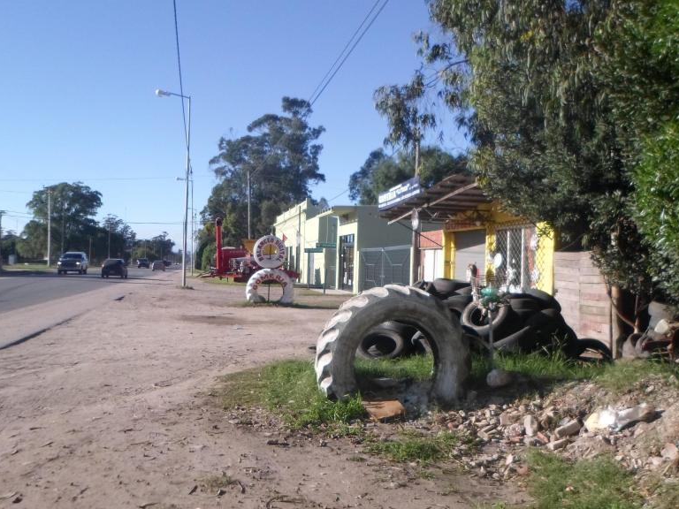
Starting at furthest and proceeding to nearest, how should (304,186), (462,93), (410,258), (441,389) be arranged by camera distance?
(304,186)
(410,258)
(462,93)
(441,389)

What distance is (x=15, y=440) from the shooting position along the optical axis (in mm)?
5885

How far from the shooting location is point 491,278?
10989 millimetres

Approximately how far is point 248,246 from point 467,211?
30.4 metres

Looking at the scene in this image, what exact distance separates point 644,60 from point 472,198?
8.90 meters

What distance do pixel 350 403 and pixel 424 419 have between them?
0.70 m

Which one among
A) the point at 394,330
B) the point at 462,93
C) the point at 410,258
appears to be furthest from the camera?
the point at 410,258

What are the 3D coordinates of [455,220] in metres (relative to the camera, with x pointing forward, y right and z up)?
(18.02, 2.98, 0.87)

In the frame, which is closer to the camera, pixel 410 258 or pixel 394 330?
pixel 394 330

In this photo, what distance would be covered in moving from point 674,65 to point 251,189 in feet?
205

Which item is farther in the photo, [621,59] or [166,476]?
[621,59]

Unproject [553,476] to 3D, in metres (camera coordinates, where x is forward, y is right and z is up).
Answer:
(4.85, 1.48, -1.54)

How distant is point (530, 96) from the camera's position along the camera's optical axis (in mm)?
9454

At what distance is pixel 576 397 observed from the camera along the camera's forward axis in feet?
20.6

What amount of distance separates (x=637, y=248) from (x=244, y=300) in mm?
18477

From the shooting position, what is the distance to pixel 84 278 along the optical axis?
43932mm

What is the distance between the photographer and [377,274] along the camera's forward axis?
95.7 ft

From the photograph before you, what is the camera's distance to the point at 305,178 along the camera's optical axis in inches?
2578

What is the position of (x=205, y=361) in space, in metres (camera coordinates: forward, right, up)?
(10.13, -1.92, -1.54)

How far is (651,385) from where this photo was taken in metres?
5.90

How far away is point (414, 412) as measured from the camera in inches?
262

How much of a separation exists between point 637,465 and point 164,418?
4.11 metres

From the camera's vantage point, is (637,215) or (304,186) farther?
(304,186)
